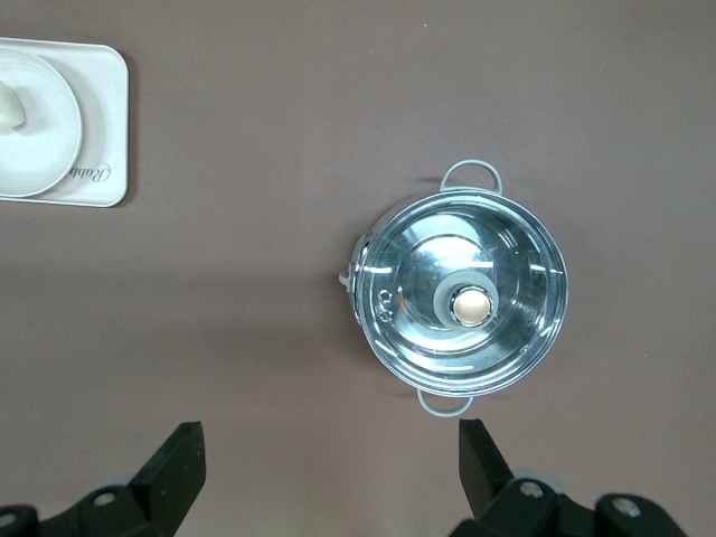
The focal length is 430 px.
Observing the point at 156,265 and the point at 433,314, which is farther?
the point at 156,265

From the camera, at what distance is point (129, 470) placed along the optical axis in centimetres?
67.6

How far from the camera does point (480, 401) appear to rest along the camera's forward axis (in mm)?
649

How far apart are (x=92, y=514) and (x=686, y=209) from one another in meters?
0.744

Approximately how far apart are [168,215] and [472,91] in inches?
18.34

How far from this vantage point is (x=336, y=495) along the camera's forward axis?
67.4cm

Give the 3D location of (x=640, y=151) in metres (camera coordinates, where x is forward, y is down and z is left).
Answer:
(0.599, -0.166, -0.391)

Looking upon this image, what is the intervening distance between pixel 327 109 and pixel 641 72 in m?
0.434

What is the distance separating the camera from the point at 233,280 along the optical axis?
63.6cm

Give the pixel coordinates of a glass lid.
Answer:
(464, 295)

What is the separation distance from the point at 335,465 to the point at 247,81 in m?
0.583

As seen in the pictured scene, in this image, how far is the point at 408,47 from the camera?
23.22 inches

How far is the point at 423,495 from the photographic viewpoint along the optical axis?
0.671 metres

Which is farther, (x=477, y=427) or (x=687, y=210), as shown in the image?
(x=687, y=210)

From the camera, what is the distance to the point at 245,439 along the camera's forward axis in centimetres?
66.6

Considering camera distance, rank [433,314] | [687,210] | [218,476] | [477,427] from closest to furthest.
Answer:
1. [477,427]
2. [433,314]
3. [687,210]
4. [218,476]

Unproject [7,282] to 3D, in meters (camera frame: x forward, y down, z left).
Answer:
(0.641, 0.018, 0.529)

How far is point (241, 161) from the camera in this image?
2.015 feet
